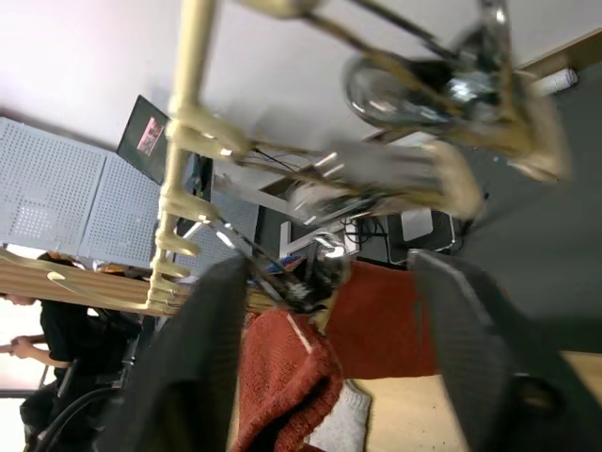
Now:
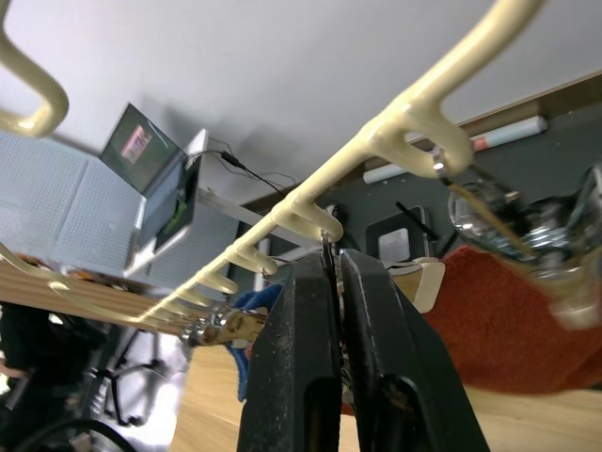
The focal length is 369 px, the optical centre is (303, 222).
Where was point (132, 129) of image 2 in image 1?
[144, 121]
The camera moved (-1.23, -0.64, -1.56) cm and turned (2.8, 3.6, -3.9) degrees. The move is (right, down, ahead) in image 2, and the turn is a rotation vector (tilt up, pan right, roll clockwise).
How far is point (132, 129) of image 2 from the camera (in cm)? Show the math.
In image 1: (144, 121)
Lens distortion: small
With the camera's turn undone = (144, 121) rotated by (-2.8, -3.6, 3.9) degrees = (125, 126)
Parallax in x = 125 − 132 = -7 px, too small to triangulate
Depth ≈ 120.7 cm
